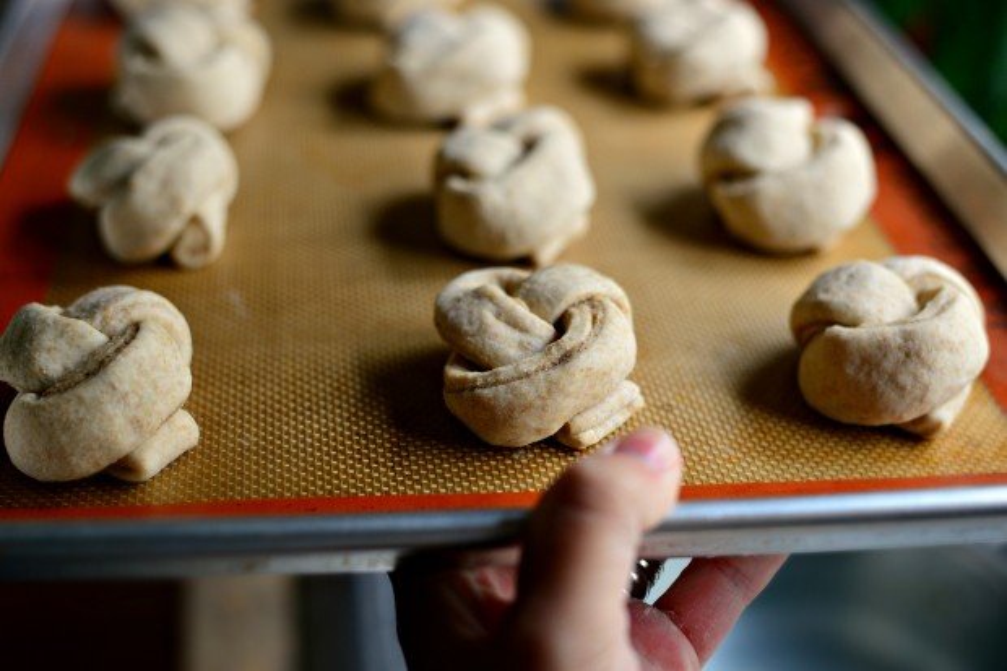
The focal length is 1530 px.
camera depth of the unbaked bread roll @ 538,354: 383 mm
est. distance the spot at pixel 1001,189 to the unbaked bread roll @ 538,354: 162 mm
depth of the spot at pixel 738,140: 462 mm
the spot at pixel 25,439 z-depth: 370 mm
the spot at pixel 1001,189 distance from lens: 453 mm
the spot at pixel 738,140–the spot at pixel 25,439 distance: 224 mm
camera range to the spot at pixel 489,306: 394 mm
